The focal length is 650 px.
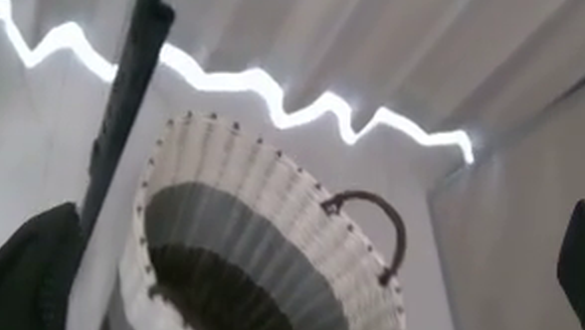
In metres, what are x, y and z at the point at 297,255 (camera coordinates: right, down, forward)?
(0.007, 0.149, 1.051)

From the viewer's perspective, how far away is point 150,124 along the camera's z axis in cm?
141.8

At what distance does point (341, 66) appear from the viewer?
1.532 metres

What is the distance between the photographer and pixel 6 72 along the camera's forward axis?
1.328 meters

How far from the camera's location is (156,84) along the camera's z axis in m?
1.471

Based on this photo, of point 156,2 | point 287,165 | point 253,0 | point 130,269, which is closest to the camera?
point 156,2

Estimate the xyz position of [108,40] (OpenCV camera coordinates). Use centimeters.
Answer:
(-39.6, -26.5, 140.5)

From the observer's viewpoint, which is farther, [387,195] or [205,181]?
[387,195]

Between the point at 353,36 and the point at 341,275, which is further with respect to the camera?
the point at 353,36

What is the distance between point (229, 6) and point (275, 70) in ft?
0.716

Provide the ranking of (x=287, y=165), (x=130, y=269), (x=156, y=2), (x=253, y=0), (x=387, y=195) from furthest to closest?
(x=387, y=195) → (x=253, y=0) → (x=287, y=165) → (x=130, y=269) → (x=156, y=2)

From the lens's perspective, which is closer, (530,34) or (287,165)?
(287,165)

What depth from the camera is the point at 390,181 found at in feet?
5.414

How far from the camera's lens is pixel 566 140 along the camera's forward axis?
141.9 cm

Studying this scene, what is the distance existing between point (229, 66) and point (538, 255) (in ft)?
2.658

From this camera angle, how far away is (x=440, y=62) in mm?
1523

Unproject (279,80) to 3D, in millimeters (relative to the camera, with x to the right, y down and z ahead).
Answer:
(-33, -199, 1571)

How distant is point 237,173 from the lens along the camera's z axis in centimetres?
101.2

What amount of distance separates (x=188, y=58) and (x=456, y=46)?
60.6 centimetres

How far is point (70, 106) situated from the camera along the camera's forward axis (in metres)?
1.352

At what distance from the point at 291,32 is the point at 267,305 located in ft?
2.018

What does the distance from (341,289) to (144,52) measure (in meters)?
0.535

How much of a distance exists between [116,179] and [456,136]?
93.1 cm
